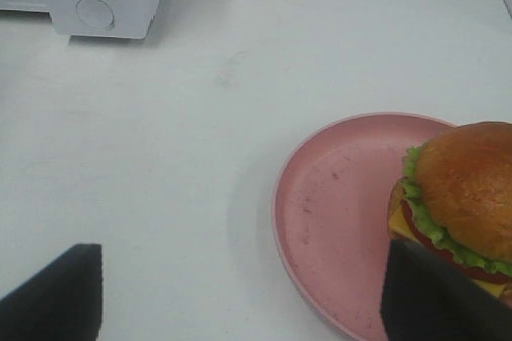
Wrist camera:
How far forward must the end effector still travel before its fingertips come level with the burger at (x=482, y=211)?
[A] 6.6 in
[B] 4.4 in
[A] 6.6 in
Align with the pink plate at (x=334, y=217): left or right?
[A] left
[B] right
[B] right
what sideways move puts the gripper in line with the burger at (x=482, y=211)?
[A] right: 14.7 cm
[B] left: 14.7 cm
[A] right: 14.7 cm
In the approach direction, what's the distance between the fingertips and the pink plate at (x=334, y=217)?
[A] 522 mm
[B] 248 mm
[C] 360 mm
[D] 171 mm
[B] 248 mm
